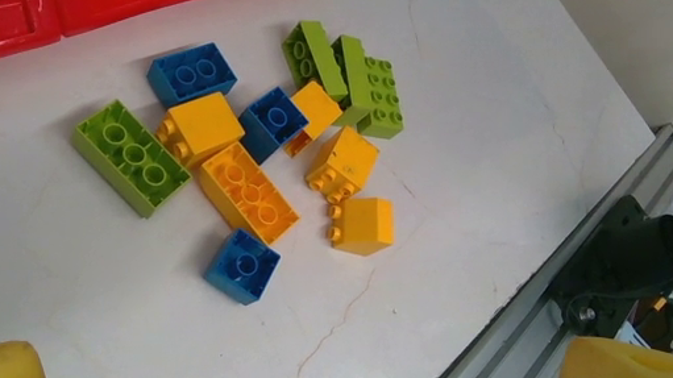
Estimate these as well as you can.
Q: what move in the camera's directions, left/right, up/down and forward/back, gets the small blue brick located at (192, 73) to where the long lime green brick located at (113, 141) is? In cm, please. A rough figure will do. Use signs: + is left and down and forward.
A: +4, +5, -3
Q: Direction check: does moving the orange-yellow brick located at (242, 194) to the long lime green brick located at (113, 141) mean going left or right in the image?
A: left
Q: Which direction in the image, down or up, should the orange-yellow brick located at (242, 194) be moved toward the small blue brick located at (192, 73)?
A: up
